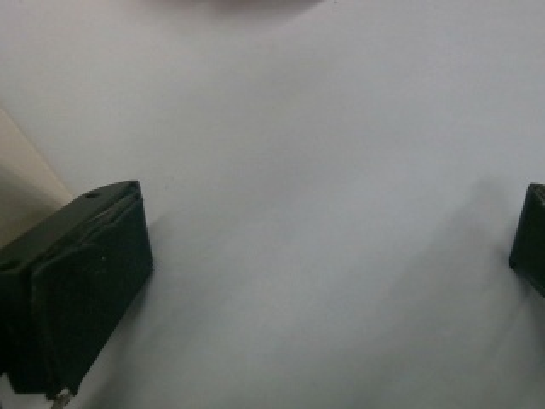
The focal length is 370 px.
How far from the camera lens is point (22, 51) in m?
0.13

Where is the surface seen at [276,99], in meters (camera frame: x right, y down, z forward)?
(0.002, -0.032, 0.114)

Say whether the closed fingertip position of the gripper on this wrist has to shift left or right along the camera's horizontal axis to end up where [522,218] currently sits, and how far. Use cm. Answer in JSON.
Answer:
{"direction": "right", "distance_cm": 3.4}

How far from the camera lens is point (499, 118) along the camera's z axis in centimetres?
10.8

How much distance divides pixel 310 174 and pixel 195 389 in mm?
61

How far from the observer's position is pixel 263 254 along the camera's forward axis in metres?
0.10

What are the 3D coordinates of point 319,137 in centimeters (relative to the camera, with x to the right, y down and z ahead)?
(1.4, -2.0, 10.9)

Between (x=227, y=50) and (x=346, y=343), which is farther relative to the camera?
(x=227, y=50)

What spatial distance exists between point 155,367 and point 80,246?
3.9 centimetres

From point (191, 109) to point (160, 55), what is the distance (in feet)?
0.08

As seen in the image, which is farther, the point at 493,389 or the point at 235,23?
the point at 235,23

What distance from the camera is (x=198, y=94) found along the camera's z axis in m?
0.12

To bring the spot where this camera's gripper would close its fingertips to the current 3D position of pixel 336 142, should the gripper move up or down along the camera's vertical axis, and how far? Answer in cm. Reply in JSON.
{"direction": "up", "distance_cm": 2.5}

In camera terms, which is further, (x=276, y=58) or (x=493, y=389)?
(x=276, y=58)

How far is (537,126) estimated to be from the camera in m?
0.11

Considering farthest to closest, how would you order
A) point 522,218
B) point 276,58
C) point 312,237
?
point 276,58 → point 312,237 → point 522,218

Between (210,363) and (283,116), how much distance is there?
0.231 ft

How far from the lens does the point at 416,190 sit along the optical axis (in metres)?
0.10

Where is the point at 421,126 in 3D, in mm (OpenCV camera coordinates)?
(45, -24, 108)

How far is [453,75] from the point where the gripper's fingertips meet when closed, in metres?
0.06

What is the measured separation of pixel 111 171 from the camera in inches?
4.24

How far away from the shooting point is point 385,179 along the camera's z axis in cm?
10.2

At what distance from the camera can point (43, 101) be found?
11.8cm

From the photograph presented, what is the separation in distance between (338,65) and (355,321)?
80mm

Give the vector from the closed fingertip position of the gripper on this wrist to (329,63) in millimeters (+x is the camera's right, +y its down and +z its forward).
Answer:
(-2, -52, 8)

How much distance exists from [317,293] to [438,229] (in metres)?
0.04

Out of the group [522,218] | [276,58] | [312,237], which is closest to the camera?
[522,218]
